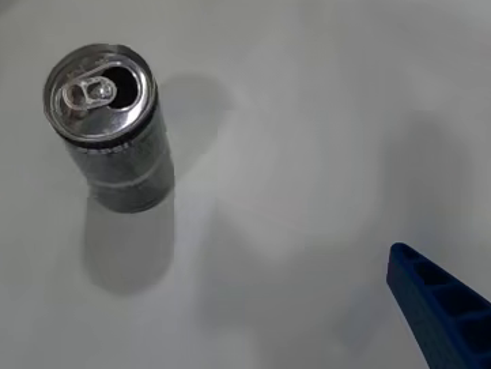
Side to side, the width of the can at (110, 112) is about 4.7 cm.
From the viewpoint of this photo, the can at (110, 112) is 24.4 cm away.
